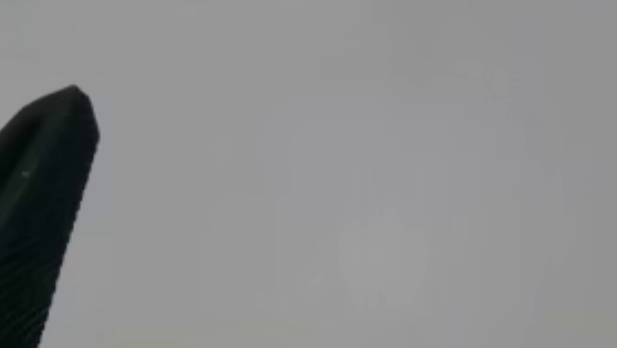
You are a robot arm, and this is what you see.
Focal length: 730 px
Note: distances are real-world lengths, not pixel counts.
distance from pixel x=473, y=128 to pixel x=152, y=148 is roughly 14.4 cm
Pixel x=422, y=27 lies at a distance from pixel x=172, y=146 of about 15.5 cm.
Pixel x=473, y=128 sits 33.2 cm from the camera.
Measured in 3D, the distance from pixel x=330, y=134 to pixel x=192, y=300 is 10.2 cm.
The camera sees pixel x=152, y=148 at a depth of 30.4 cm.
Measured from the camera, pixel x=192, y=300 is 25.7 cm away.
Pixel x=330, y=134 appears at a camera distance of 32.0 cm.
